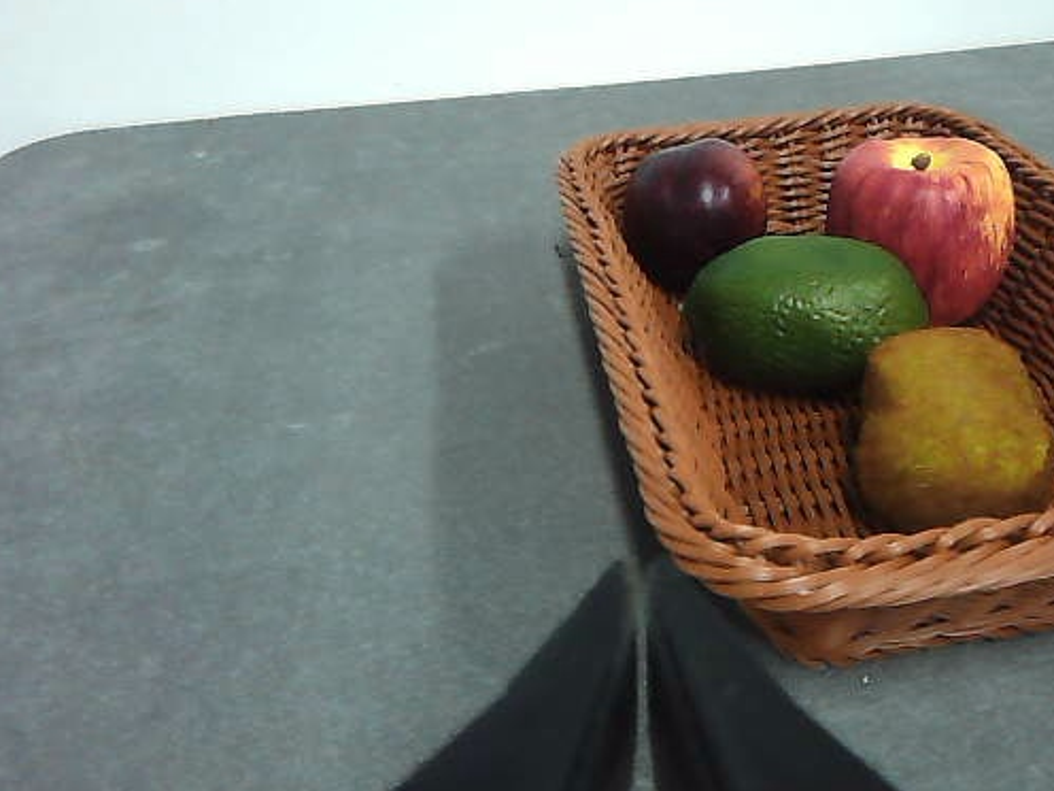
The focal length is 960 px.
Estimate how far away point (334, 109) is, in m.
0.681
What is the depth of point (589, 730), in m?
0.084
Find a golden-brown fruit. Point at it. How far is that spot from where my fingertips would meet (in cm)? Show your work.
Where the fingertips would meet: at (651, 588), depth ≈ 12.3 cm
Golden-brown fruit: at (953, 426), depth ≈ 26.0 cm
Forward = object depth − fingertip depth = 26.0 − 12.3 = 13.7 cm
Right of the fingertips ≈ 8.2 cm
Down from the fingertips ≈ -1.1 cm
Total distance = √(forward² + right² + down²) = √(13.7² + 8.2² + (-1.1)²) = 16.0 cm
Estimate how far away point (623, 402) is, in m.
0.263
